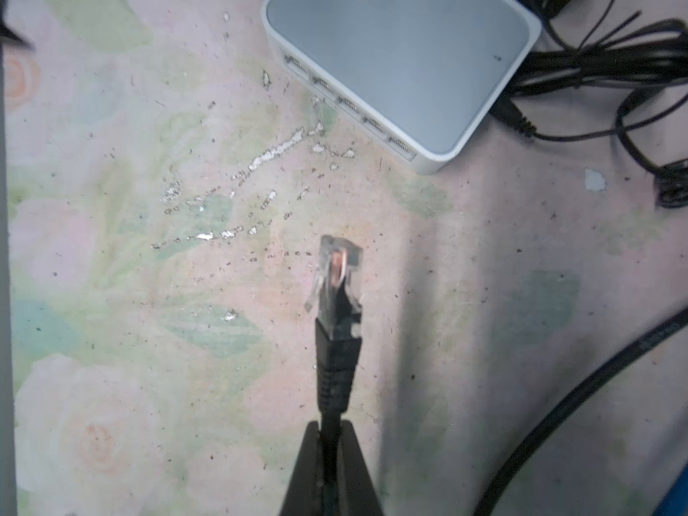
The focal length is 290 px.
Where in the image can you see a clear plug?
[337,276]

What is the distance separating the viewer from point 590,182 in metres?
0.16

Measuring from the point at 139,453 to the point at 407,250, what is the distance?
178mm

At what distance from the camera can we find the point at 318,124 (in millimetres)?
150

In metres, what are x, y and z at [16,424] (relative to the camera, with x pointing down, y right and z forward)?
(0.086, -0.181, 0.145)

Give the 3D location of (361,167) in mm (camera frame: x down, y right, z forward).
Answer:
(-43, 9, 151)

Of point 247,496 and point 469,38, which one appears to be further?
point 247,496

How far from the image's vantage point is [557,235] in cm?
15.6

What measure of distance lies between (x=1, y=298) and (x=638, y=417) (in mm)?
344

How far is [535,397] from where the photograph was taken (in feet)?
0.51

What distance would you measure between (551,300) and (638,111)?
9.7cm

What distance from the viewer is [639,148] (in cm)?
15.7

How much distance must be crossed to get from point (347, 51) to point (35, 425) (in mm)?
241

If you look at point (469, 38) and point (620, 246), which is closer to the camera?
point (469, 38)

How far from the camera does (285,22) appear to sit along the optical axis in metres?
0.13

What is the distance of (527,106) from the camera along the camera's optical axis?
0.15m

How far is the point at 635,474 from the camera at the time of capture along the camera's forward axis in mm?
159
